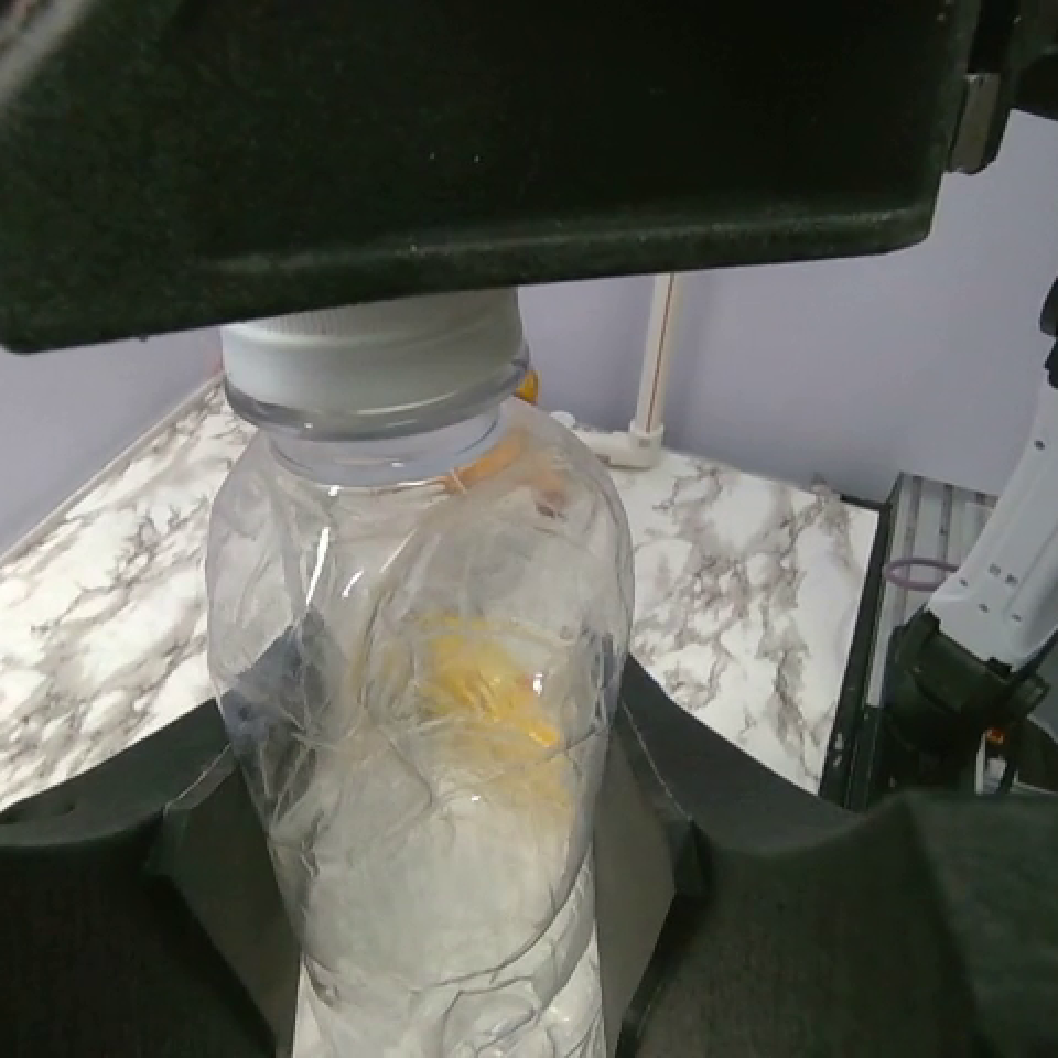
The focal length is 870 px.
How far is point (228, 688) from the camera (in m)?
0.098
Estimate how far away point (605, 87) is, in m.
0.065
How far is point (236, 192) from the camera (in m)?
0.058
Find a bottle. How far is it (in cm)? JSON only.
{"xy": [417, 563], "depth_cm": 9.1}
